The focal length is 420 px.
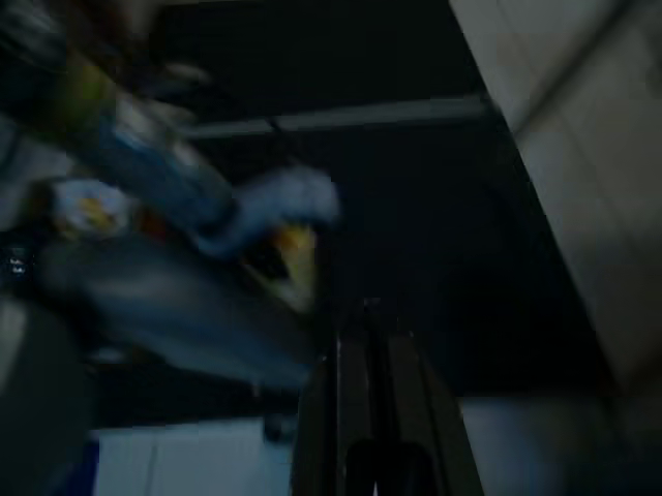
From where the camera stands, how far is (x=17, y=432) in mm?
217

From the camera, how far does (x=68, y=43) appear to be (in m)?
0.269

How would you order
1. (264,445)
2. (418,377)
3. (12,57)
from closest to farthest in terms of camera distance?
(418,377), (12,57), (264,445)

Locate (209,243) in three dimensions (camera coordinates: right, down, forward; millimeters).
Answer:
(-114, 3, 380)

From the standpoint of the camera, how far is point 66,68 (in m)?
0.263

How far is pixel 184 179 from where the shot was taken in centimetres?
33.6

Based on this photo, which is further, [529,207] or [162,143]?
[529,207]

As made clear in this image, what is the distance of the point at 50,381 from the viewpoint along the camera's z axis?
238 mm

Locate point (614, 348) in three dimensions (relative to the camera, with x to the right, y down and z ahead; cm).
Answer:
(57.0, 22.2, 83.6)

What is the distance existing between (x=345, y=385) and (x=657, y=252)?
1.122 m

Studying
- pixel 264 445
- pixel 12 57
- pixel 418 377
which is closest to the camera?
pixel 418 377

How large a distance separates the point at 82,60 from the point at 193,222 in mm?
144

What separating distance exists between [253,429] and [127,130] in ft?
2.343

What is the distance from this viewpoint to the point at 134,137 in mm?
303

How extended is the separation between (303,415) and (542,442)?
90.6 cm

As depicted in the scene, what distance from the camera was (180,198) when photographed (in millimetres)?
344

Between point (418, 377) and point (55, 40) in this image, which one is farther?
point (55, 40)

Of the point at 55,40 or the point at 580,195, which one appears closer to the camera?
the point at 55,40

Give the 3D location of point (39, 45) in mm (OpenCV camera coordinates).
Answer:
(-176, -116, 248)

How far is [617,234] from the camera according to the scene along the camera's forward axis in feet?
3.160

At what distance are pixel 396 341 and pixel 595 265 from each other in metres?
1.018

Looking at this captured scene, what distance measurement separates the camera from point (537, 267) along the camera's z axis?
0.926 m

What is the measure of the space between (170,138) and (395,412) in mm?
312
